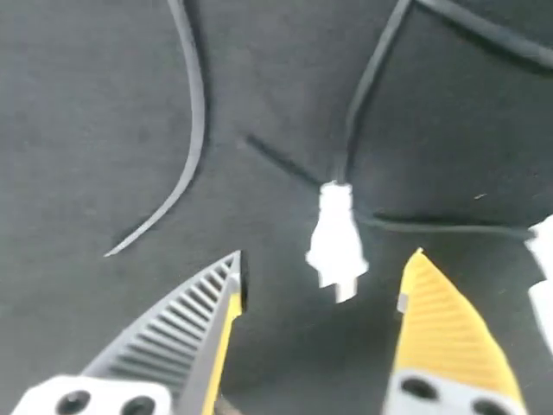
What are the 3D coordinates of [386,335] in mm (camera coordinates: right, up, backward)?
(61, -67, -201)

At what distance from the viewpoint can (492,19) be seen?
130 millimetres

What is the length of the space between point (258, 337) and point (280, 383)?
0.123 ft

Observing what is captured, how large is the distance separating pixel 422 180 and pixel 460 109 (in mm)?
30

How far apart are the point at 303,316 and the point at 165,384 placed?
126 millimetres

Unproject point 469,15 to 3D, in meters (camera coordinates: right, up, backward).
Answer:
(0.067, 0.062, -0.130)

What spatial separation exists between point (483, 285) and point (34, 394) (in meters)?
0.183

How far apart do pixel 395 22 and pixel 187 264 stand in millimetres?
128

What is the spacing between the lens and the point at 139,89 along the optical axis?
0.142 m

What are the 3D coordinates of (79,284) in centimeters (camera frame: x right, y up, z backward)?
(-8.9, -3.9, -18.8)

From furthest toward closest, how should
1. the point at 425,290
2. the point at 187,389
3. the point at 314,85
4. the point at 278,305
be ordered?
the point at 278,305 > the point at 314,85 > the point at 425,290 > the point at 187,389

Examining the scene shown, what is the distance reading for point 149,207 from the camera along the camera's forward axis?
16.6cm

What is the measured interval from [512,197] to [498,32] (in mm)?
67

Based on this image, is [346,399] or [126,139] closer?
[126,139]

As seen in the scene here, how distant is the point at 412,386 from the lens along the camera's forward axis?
0.075 meters

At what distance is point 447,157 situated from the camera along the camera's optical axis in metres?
0.154

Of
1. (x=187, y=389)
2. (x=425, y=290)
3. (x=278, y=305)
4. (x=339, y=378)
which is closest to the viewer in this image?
(x=187, y=389)

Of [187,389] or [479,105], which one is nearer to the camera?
[187,389]

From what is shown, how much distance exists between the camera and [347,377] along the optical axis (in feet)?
0.712

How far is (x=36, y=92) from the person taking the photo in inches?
5.64

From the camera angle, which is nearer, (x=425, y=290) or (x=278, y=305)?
(x=425, y=290)

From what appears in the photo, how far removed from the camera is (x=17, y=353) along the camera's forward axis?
212 mm

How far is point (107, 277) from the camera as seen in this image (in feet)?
0.608
